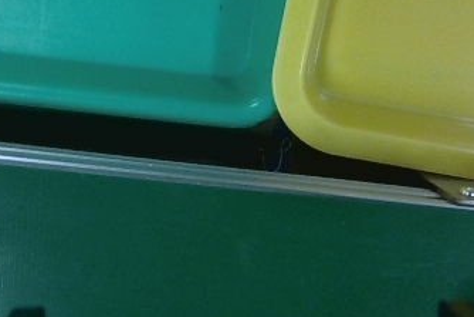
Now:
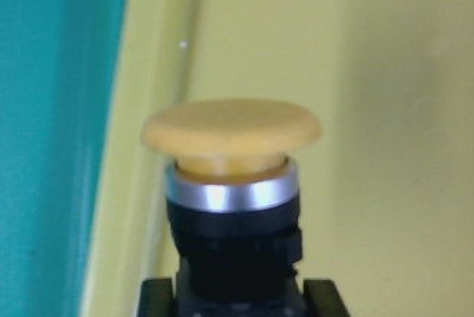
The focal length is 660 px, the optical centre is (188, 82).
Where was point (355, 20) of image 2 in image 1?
out of view
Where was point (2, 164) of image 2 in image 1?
out of view
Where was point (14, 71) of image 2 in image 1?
out of view
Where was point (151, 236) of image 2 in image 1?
out of view
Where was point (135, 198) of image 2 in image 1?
out of view
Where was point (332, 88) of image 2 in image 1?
out of view
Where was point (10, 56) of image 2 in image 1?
out of view
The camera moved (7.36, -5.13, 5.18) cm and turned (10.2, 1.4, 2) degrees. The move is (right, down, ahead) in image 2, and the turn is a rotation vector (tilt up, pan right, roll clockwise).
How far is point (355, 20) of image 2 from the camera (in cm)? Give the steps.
In image 1: out of view, so can't triangulate
Depth ~ 28.2 cm
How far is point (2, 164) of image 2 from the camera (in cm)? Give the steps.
In image 1: out of view, so can't triangulate
Depth ~ 27.7 cm
